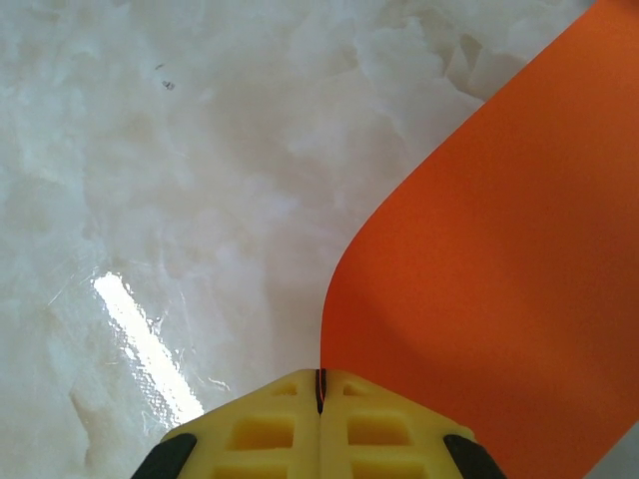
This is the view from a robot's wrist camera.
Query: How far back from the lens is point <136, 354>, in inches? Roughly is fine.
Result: about 5 in
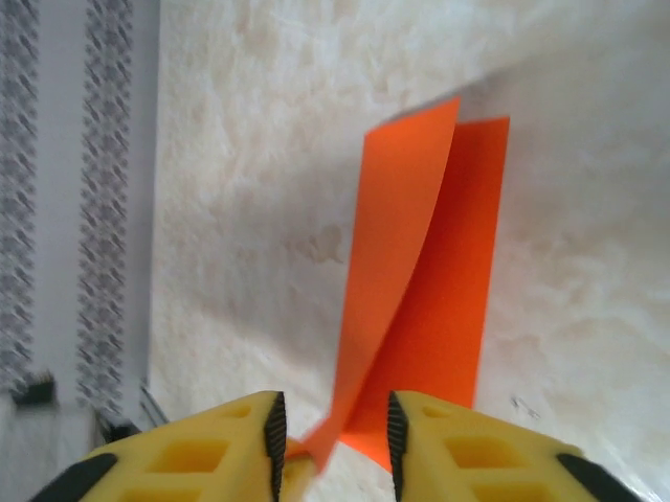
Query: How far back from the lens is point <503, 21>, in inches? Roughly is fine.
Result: about 7 in
